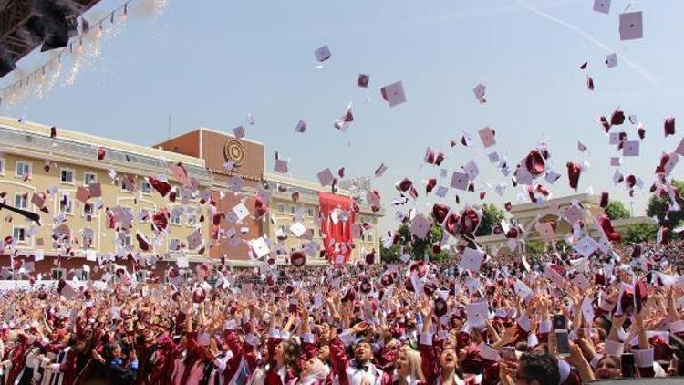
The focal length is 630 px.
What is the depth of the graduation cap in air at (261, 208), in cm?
1102.7
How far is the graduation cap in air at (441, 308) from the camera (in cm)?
660.9
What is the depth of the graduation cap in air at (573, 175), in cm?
874.2
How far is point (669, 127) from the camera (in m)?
9.16
